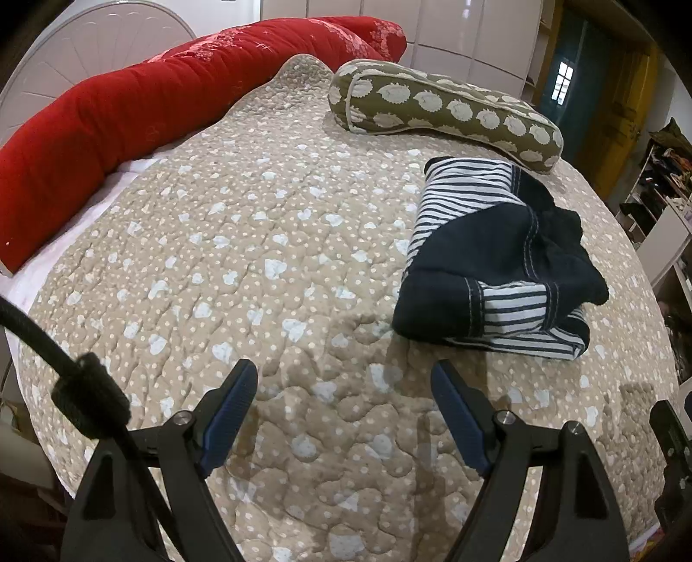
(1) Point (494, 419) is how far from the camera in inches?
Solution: 2.7 inches
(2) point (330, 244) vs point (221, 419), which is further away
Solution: point (330, 244)
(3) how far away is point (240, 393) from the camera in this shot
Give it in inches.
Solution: 3.7 inches
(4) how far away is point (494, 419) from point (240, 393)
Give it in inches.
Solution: 3.6 inches
